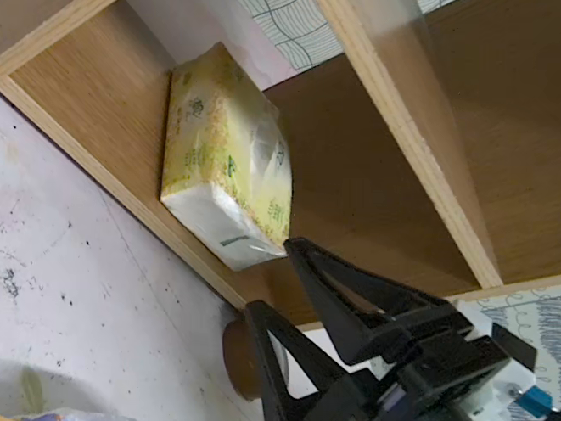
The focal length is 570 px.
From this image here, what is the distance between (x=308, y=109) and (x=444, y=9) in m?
0.130

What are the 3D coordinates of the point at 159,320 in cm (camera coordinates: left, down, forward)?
(8.0, 6.8, 37.8)

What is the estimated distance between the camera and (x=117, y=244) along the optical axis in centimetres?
35.5

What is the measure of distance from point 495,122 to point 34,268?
0.362 metres

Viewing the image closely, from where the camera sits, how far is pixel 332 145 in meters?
0.557

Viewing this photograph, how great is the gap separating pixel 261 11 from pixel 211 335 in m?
0.501

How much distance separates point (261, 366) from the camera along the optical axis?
342 mm

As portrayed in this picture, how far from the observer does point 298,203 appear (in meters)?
0.543

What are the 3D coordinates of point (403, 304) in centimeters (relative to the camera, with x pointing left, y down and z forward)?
(-5.4, 4.4, 32.8)

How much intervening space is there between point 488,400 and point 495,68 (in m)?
0.291

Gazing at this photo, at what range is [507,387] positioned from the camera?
0.329 m

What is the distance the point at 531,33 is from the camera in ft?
1.745

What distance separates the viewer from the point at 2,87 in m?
0.278

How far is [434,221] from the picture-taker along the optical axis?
0.482 meters

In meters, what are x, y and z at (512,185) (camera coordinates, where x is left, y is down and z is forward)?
(-0.143, -0.016, 0.476)

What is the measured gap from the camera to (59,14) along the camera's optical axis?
0.808 ft

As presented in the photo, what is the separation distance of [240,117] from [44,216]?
6.41 inches
